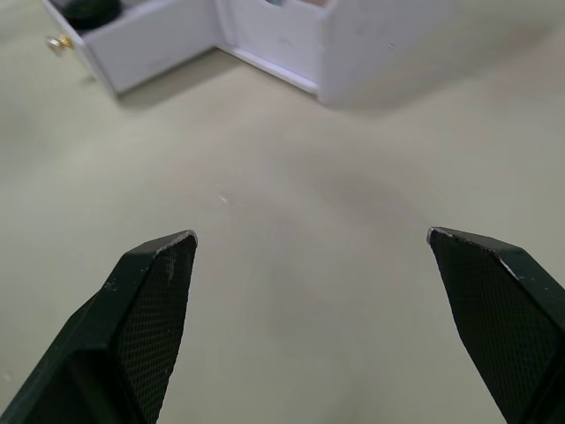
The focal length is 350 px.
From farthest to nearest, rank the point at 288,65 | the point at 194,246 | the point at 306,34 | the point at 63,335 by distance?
the point at 288,65, the point at 306,34, the point at 194,246, the point at 63,335

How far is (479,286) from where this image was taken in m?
0.08

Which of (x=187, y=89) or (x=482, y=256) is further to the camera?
(x=187, y=89)

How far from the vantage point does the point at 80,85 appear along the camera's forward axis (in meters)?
0.33

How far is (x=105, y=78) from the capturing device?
0.920 ft

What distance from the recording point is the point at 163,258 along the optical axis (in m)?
0.08

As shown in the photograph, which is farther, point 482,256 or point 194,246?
point 194,246

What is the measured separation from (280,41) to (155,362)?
260mm

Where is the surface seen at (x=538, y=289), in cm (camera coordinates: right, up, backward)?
(4.7, -1.5, -6.3)

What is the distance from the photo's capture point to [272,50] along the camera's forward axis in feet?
0.94

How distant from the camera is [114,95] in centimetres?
29.6

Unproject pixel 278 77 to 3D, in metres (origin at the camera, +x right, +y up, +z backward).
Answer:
(-0.005, 0.112, -0.294)

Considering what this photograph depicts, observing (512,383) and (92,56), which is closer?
(512,383)

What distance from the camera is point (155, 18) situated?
0.27 m

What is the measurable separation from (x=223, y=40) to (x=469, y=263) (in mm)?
310

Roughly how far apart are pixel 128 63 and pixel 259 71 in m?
0.11

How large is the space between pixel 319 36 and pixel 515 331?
0.725 feet

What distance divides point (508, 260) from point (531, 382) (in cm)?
2.2

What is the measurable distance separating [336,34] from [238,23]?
0.11 m

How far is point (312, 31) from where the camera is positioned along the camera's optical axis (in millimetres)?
237

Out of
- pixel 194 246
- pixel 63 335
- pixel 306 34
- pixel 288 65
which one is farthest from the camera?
pixel 288 65

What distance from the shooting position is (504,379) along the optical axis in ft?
0.23

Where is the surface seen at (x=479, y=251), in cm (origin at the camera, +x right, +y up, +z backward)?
(4.4, -0.9, -7.7)
